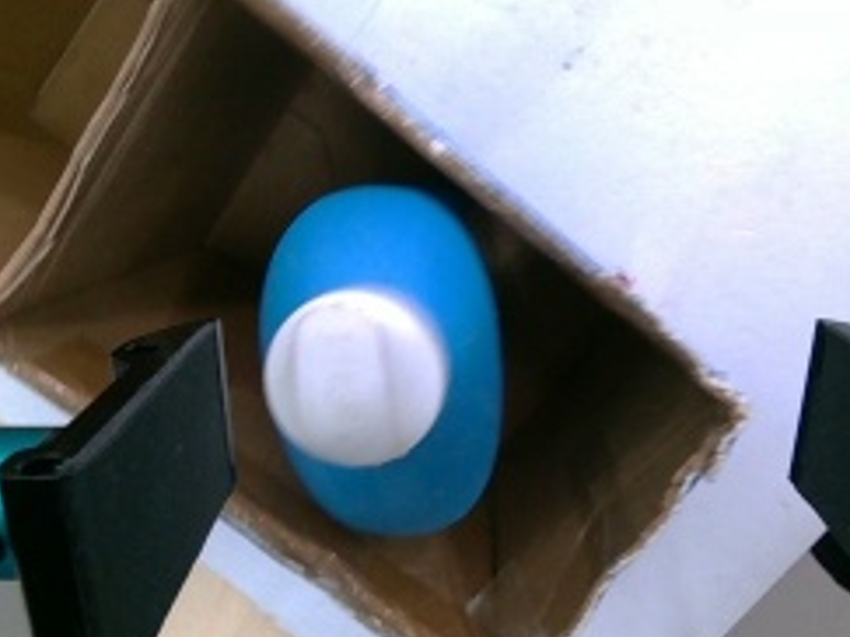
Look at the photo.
the blue bottle near <386, 386> length estimate: 8.0 cm.
range to the blue bottle near <386, 386>: 13.3 cm.
